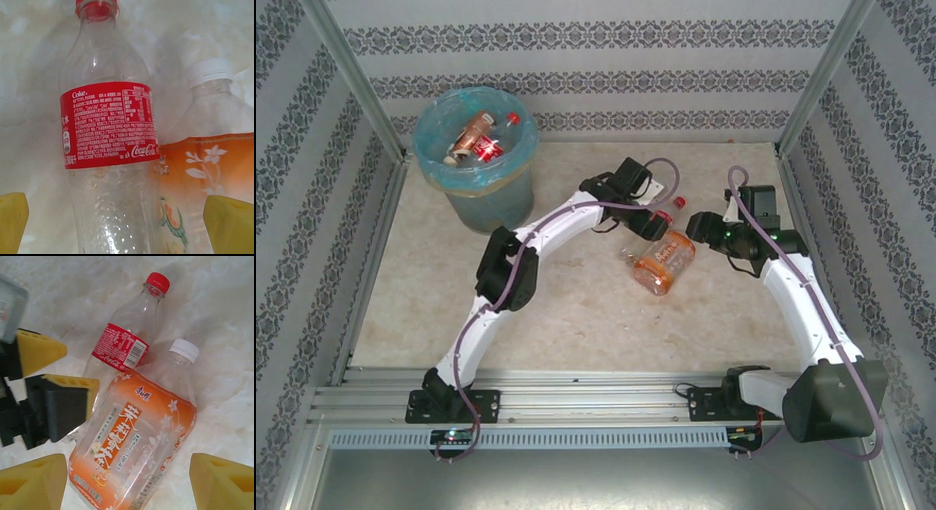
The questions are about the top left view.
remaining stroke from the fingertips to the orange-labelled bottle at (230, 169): 17 millimeters
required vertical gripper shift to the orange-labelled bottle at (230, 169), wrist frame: up by 7 millimeters
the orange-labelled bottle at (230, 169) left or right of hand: right
